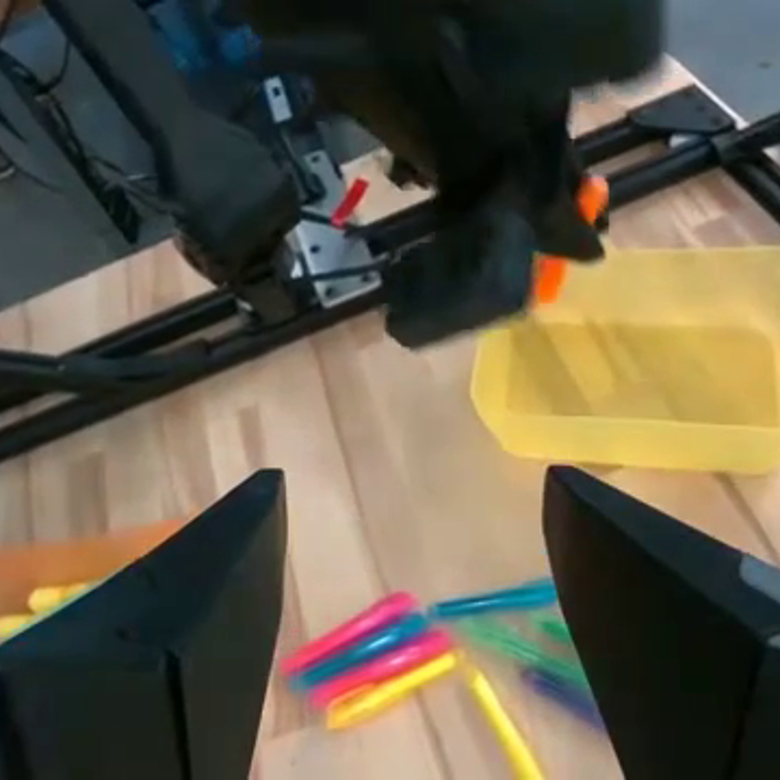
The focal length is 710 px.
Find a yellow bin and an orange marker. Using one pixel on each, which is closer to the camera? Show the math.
Yellow bin: at (657, 375), depth: about 46.4 cm
Orange marker: at (594, 193), depth: about 31.6 cm
Depths: 31.6 < 46.4
Closer to the camera: orange marker
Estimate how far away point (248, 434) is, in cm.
53.4
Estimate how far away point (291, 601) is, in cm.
45.1
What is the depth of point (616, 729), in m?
0.087
